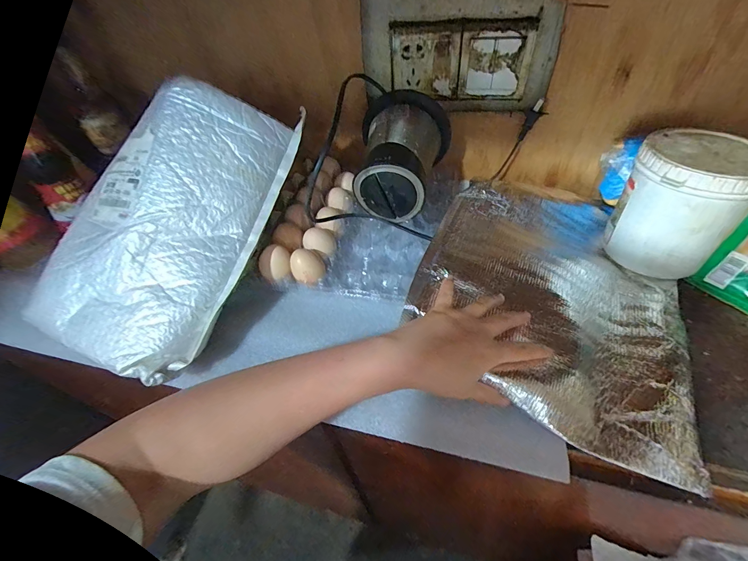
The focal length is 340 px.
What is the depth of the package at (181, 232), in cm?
36.6
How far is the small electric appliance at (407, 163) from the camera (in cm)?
42.1
